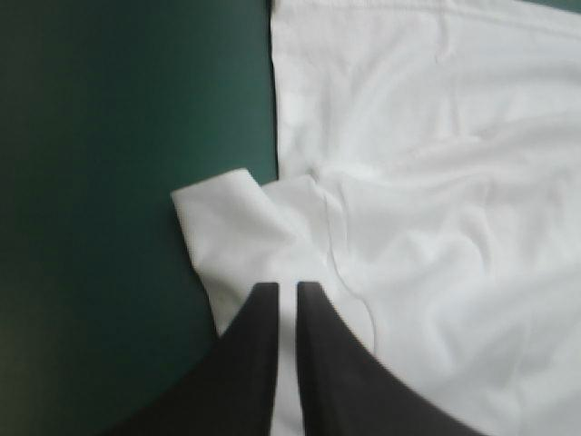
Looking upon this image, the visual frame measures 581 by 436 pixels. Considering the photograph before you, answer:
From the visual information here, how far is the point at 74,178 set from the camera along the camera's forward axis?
21.9 cm

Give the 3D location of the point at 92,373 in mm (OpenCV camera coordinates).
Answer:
(-84, 77, 195)

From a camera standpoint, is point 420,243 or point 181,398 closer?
point 181,398

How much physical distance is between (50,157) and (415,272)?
0.195m

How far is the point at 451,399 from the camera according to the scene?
0.223m

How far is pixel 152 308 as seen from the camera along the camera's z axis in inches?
8.19

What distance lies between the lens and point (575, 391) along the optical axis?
0.238 meters

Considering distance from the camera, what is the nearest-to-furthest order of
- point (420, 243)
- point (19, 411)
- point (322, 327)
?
point (322, 327) < point (19, 411) < point (420, 243)

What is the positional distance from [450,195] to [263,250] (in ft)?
0.404

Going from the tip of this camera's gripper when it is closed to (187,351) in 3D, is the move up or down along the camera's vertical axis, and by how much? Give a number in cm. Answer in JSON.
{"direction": "down", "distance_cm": 4.0}

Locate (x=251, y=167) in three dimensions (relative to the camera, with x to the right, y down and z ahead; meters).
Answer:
(-0.020, -0.015, 0.242)

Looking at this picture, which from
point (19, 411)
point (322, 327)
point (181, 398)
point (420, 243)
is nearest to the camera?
point (181, 398)

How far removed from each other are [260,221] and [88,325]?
89mm

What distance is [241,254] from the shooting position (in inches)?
8.18

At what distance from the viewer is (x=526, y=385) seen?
0.235 metres

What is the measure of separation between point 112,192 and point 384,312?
0.149 m

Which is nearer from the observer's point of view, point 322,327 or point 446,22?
point 322,327

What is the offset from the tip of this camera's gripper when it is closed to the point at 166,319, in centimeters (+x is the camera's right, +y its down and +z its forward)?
(-5.7, 2.6, 8.8)

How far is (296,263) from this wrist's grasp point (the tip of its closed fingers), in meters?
0.092

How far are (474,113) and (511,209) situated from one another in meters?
0.065

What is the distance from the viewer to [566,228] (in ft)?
0.898

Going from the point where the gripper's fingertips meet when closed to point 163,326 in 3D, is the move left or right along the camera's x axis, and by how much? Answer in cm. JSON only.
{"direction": "left", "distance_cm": 5.8}

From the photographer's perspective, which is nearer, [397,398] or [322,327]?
[397,398]

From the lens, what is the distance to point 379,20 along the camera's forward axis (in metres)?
0.296

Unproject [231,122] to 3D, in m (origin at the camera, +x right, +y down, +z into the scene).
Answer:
(-0.031, -0.041, 0.249)

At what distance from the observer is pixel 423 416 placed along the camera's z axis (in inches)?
2.46

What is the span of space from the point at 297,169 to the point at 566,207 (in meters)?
0.172
